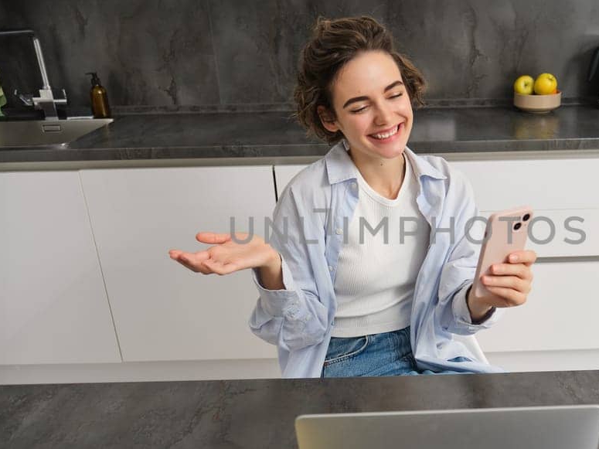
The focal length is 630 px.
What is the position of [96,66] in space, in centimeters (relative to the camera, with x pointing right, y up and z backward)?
(-67, 54, -229)

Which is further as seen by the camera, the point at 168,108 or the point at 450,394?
the point at 168,108

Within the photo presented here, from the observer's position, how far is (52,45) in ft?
7.50

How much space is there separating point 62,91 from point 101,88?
17 centimetres

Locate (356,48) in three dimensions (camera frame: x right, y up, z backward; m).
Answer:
(0.10, 0.29, -1.04)

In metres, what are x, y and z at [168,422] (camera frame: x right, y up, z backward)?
(-0.15, -0.23, -0.76)

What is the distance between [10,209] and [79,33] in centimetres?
69

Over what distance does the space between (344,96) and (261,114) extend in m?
1.18

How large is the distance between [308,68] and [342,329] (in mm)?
489

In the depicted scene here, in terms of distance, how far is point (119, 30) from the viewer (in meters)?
2.22

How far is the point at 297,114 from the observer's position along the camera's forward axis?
1.20m

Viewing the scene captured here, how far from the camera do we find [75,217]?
1.88 meters

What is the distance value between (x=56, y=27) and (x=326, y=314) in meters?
1.61

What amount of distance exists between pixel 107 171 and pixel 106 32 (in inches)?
26.4

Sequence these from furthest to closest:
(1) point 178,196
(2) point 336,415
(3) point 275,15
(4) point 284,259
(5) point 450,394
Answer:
1. (3) point 275,15
2. (1) point 178,196
3. (4) point 284,259
4. (5) point 450,394
5. (2) point 336,415

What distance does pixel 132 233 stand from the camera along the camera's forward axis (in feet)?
6.17

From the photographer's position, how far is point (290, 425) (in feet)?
2.35

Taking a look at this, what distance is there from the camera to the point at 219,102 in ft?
7.44

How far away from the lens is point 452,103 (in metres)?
2.15

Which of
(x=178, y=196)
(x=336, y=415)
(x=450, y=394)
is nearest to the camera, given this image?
(x=336, y=415)

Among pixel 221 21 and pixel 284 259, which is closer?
pixel 284 259

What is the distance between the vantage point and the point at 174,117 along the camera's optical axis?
7.42 ft

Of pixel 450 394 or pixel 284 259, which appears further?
pixel 284 259
